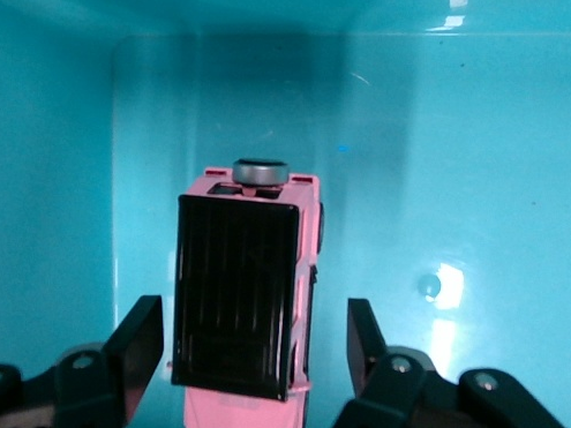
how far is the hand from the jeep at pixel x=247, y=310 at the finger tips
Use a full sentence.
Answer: The separation between the fingertips and the jeep at pixel x=247, y=310 measures 1.9 centimetres.
